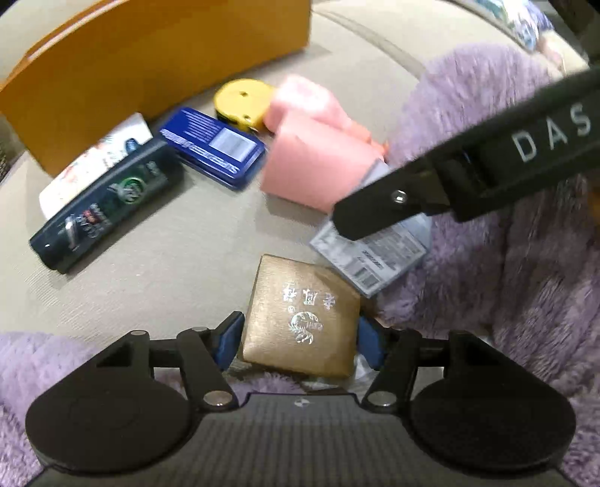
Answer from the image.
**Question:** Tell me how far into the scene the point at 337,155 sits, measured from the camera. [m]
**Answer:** 0.139

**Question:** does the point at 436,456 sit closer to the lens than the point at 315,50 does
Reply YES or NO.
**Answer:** YES

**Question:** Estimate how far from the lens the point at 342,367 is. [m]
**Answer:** 0.124

